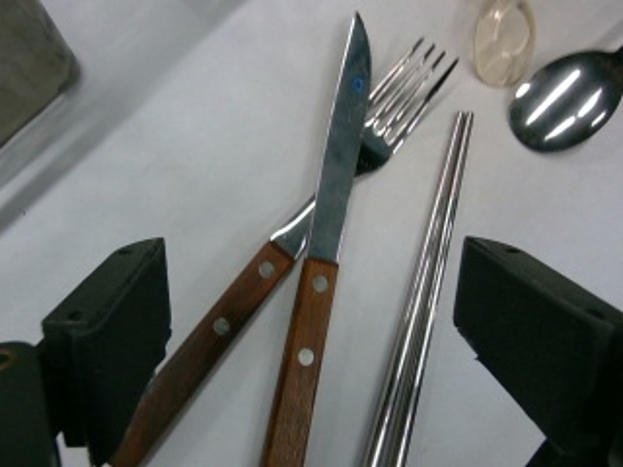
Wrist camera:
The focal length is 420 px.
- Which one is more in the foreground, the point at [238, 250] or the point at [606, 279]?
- The point at [238, 250].
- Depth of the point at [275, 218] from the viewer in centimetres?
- 17 cm.
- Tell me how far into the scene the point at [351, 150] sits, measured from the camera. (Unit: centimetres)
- 18 cm.
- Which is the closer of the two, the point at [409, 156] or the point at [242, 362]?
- The point at [242, 362].
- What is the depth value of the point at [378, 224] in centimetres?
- 18 cm.
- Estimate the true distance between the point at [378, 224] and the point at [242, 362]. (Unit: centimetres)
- 8 cm.
